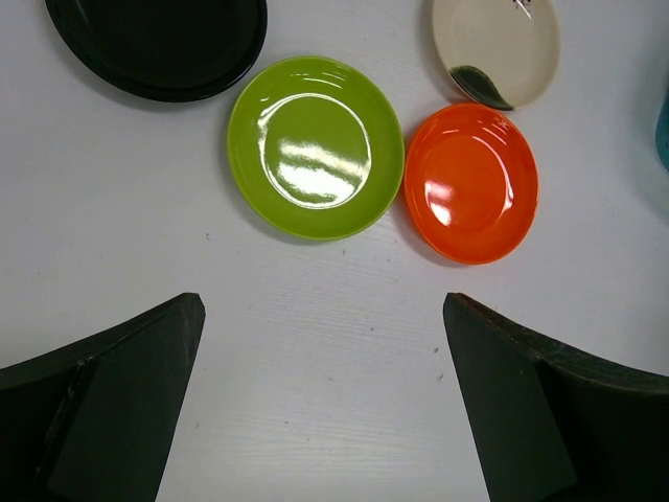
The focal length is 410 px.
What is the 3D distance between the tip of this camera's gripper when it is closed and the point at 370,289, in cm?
21.9

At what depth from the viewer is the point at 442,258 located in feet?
1.278

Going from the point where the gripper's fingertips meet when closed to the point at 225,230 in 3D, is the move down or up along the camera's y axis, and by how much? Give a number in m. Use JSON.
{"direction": "up", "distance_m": 0.037}

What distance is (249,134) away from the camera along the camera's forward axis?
12.67 inches

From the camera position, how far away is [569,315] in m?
0.442

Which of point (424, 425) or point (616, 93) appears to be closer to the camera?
point (424, 425)

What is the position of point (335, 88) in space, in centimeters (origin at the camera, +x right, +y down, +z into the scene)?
(-0.2, -14.3, 34.5)

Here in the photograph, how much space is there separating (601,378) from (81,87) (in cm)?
34.9

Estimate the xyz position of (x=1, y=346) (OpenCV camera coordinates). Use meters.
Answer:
(-0.230, 0.061, 0.276)

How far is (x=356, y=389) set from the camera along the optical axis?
1.185ft

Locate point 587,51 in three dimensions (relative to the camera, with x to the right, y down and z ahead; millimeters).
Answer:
(279, -228, 450)

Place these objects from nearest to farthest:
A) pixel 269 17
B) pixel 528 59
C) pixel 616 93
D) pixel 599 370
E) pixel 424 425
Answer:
1. pixel 599 370
2. pixel 269 17
3. pixel 424 425
4. pixel 528 59
5. pixel 616 93

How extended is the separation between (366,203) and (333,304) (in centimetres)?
9.2

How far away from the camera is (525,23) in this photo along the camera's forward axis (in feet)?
1.376

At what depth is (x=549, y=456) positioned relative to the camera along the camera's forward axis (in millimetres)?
79

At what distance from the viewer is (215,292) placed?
0.322 m

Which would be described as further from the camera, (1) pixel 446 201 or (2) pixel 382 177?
(1) pixel 446 201

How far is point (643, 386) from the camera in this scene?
6.4 centimetres

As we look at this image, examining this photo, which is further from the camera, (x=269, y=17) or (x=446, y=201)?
(x=446, y=201)

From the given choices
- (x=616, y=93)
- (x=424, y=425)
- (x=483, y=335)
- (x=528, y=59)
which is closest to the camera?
(x=483, y=335)

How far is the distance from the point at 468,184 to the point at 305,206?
0.541 feet

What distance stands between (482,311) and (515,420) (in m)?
0.034

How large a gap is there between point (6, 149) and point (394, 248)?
302mm

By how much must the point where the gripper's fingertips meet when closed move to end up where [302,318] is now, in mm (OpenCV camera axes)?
(-24, 36, 196)

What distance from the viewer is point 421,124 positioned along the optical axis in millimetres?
368

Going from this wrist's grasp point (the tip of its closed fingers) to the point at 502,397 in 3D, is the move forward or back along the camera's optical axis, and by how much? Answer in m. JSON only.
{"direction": "back", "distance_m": 0.049}

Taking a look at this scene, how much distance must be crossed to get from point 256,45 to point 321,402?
295mm
